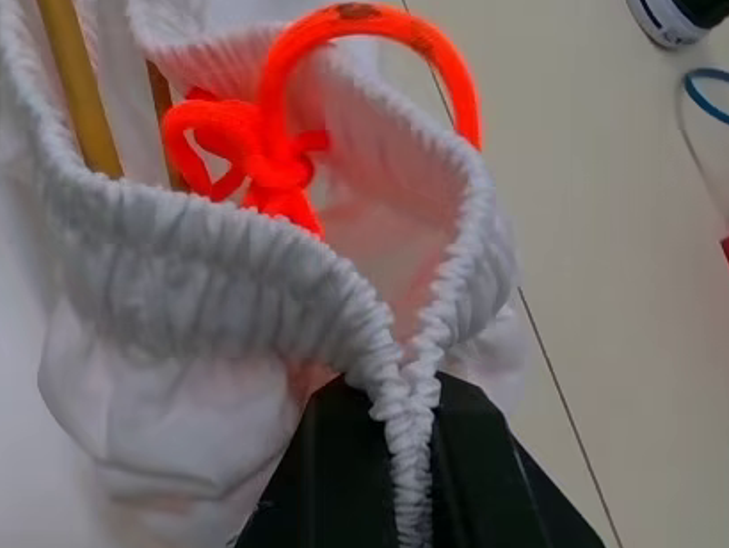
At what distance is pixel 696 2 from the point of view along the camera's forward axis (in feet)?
1.517

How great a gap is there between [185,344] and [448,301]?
3.4cm

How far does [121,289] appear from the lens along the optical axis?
8.2 cm

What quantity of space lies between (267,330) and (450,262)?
2.3 cm

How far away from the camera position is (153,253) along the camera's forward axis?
77 millimetres

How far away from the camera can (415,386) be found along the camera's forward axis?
0.071m

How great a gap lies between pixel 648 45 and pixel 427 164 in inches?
18.10

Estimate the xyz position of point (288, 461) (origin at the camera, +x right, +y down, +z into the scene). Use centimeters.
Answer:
(-0.7, 1.8, 6.5)

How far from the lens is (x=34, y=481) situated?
0.177 m

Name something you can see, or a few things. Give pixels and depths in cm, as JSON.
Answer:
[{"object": "orange-red drawstring", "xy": [276, 168], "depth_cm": 9.5}]

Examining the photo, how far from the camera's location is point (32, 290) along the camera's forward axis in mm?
193

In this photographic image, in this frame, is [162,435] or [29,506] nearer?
[162,435]

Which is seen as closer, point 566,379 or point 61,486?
point 61,486

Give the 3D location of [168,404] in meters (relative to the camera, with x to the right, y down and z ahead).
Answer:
(-0.026, 0.017, 0.090)

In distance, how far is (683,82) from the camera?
1.650 ft

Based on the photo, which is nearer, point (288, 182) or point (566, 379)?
point (288, 182)

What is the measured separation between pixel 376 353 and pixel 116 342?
3.8 centimetres

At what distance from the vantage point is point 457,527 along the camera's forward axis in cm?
6.0
